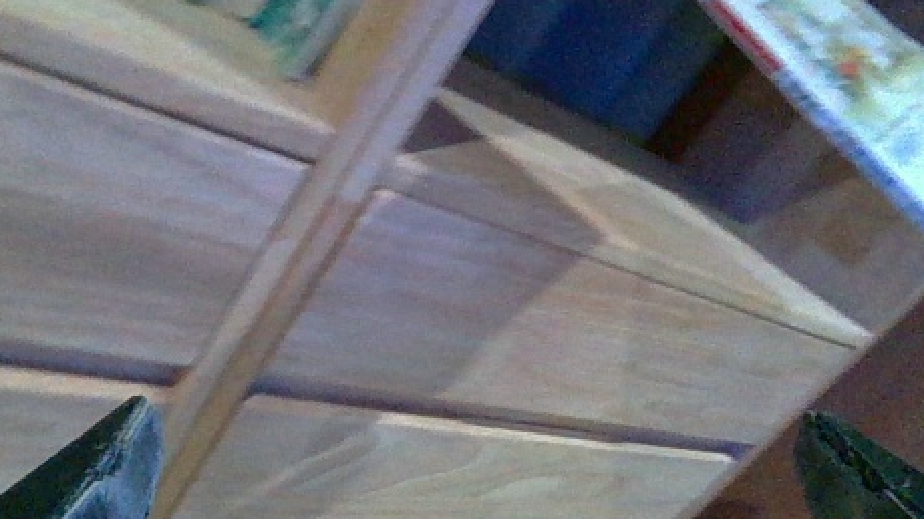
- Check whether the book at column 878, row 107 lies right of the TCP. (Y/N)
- Y
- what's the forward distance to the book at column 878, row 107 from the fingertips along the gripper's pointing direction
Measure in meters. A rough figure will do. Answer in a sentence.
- The book at column 878, row 107 lies ahead of the gripper tips, along the gripper axis, by 0.27 m.
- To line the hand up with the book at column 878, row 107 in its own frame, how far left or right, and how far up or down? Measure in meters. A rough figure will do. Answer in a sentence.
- In the tool frame, pointing the fingers straight at the book at column 878, row 107 calls for a shift of 0.21 m right and 0.05 m down.
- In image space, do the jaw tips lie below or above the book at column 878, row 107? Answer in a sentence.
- The jaw tips appear below the book at column 878, row 107 in the camera image.
